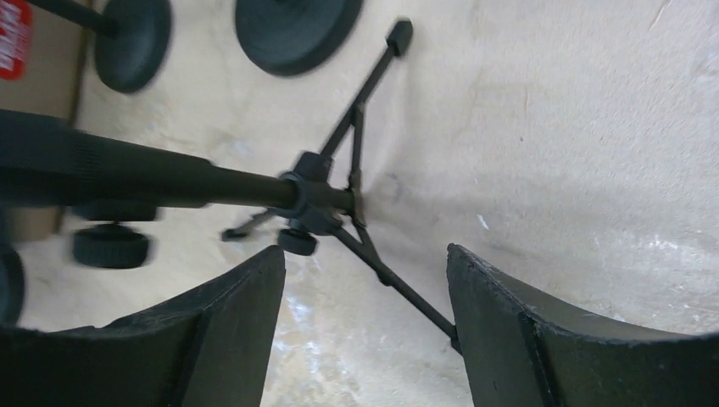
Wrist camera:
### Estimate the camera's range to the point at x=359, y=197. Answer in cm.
23 centimeters.

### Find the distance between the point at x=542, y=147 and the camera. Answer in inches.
8 inches.

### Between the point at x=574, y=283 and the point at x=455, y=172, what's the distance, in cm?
8 centimeters.

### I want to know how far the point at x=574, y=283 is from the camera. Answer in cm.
18 centimeters.

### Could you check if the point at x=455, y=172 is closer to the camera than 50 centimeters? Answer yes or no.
Yes.

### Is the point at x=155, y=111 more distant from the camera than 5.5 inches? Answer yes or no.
Yes.

